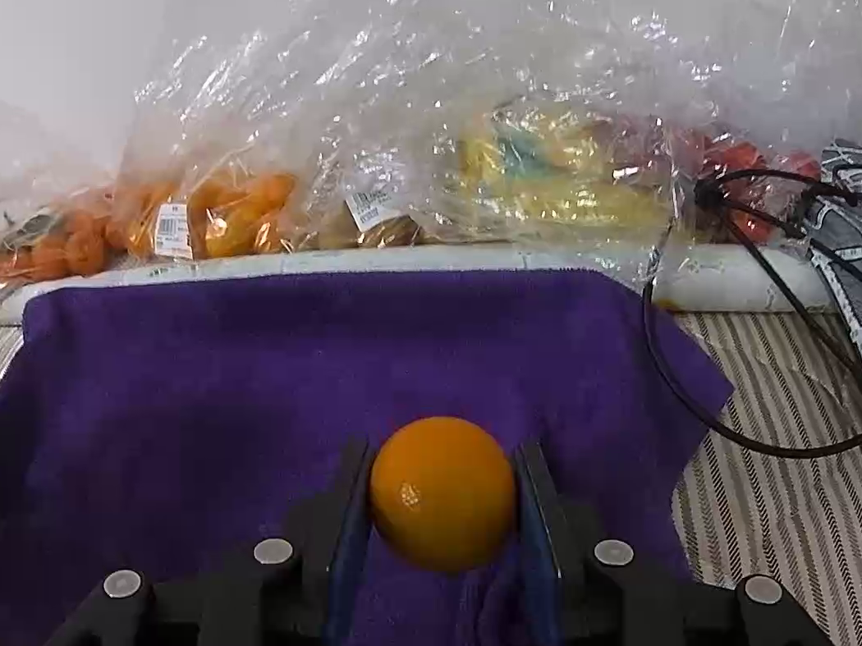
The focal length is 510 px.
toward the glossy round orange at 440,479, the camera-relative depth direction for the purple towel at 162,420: closer
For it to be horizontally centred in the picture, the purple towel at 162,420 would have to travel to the right.
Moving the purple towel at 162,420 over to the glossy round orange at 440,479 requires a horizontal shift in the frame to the right.
